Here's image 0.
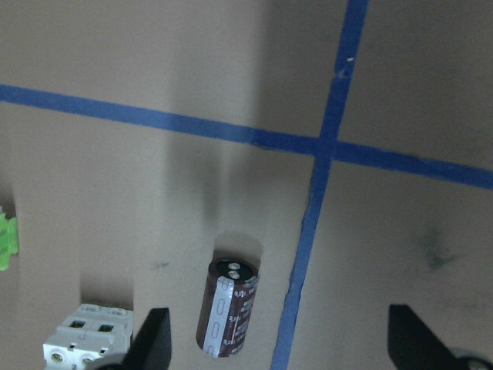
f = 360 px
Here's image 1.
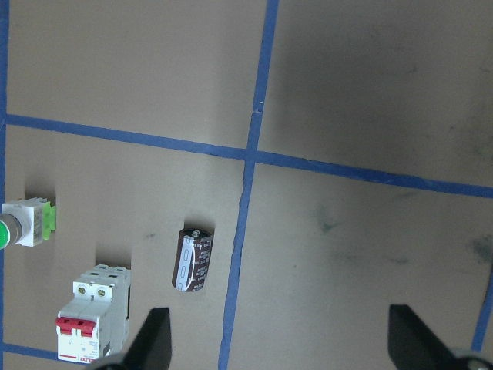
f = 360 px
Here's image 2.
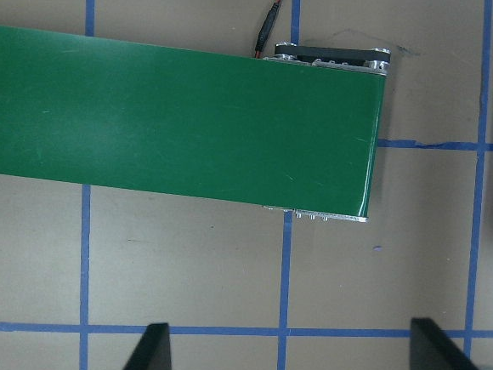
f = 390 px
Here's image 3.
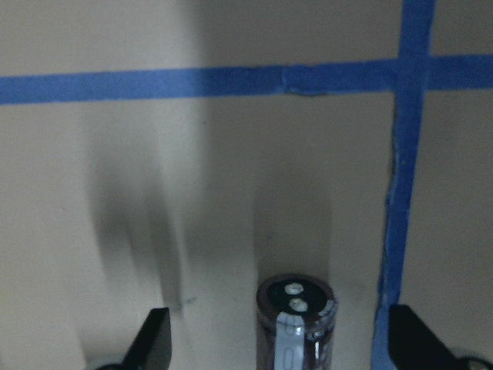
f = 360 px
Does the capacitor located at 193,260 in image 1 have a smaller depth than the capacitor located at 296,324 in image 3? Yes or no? No
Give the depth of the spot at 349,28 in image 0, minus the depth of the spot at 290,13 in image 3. 67 mm
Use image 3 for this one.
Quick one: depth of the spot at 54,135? 134 mm
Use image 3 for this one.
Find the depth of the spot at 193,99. 127 mm
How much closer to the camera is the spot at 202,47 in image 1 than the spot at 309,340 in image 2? 184 mm
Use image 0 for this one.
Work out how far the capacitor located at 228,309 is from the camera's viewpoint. 197 mm
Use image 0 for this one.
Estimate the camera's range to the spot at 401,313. 135 mm
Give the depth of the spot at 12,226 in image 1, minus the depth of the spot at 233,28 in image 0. 114 mm
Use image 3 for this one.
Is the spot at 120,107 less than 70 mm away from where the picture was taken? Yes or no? No
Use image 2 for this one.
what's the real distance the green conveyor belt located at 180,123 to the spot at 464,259 389 mm
